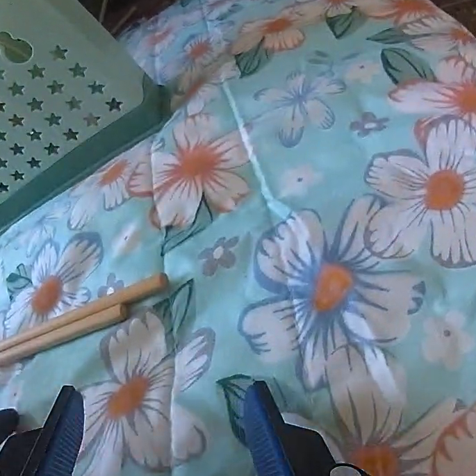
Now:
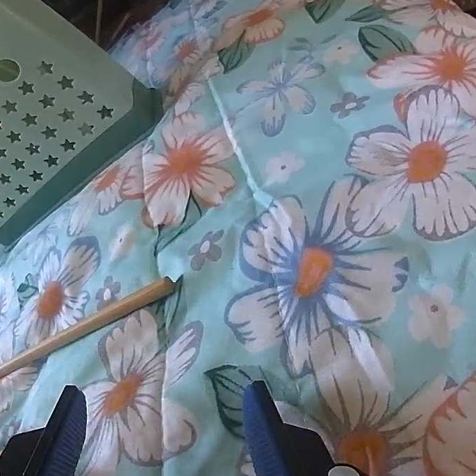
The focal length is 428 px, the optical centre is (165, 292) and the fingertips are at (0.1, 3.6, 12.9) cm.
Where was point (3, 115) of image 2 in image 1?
[8, 97]
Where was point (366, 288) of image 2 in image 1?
[383, 308]
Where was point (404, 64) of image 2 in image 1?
[424, 90]
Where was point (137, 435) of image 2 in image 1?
[145, 440]
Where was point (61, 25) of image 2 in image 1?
[79, 10]
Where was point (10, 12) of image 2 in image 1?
out of view
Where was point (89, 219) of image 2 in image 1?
[94, 213]
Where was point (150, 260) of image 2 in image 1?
[156, 260]
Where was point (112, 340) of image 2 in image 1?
[115, 341]
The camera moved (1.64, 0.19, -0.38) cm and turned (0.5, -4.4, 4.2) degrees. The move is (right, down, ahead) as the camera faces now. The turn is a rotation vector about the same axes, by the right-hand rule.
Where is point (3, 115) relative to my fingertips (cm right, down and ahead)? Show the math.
Same point in image 1: (8, 97)
Lens distortion: too large to triangulate
Estimated depth: about 23.7 cm
Right of the camera: about -10.1 cm
Down from the camera: about -11.0 cm
Offset = (right, down, depth) - fingertips = (-10.1, -11.0, 23.7) - (0.1, 3.6, 12.9) = (-10.2, -14.6, 10.8) cm
Between the fingers? no
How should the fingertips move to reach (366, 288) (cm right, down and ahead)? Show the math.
Same point in image 1: (383, 308)
Lens distortion: too large to triangulate
Estimated depth: about 11.9 cm
Right of the camera: about 6.1 cm
Down from the camera: about -0.1 cm
Offset = (right, down, depth) - fingertips = (6.1, -0.1, 11.9) - (0.1, 3.6, 12.9) = (6.0, -3.7, -1.0) cm
Between the fingers? no
